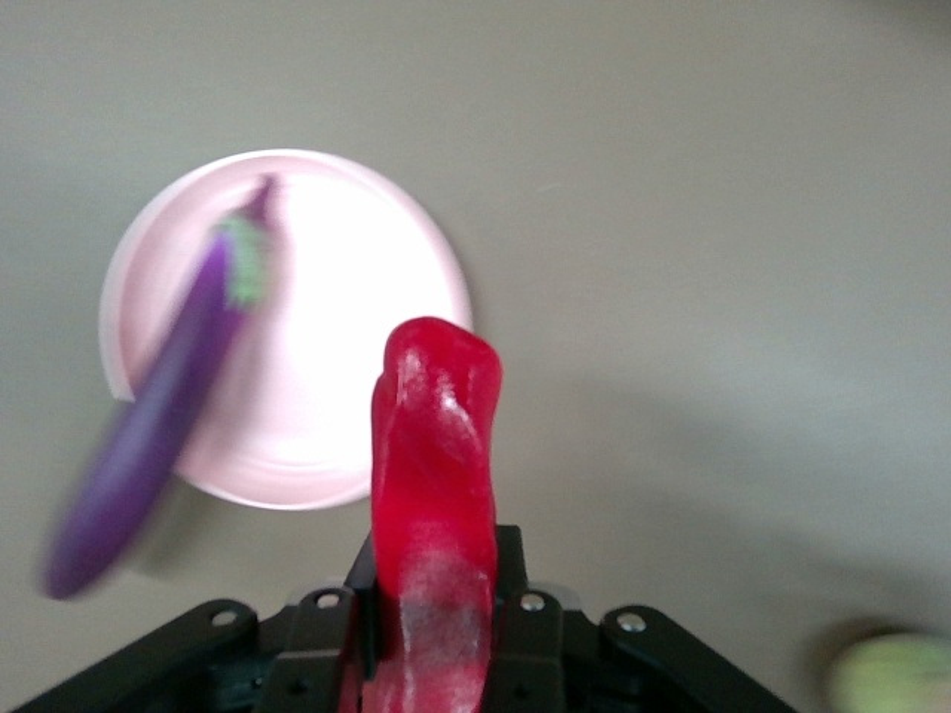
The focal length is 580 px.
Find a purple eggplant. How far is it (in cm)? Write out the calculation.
Position in the image: (164, 401)
Edge pixels: (61, 599), (268, 210)
Size in pixels = √((268 − 61)² + (599 − 210)²) = 441 px
Real size ≈ 23.0 cm
Distance from the camera = focal length × real size / size in pixels = 580 × 23.0 / 441 = 30.2 cm
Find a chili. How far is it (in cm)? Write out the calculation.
Position in the image: (436, 461)
Edge pixels: (371, 514), (495, 518)
Size in pixels = √((495 − 371)² + (518 − 514)²) = 124 px
Real size ≈ 2.7 cm
Distance from the camera = focal length × real size / size in pixels = 580 × 2.7 / 124 = 12.6 cm
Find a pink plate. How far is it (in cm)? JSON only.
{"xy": [358, 282], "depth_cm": 33.0}
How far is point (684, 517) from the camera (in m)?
0.34
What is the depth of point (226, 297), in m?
0.30
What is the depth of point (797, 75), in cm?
32.3
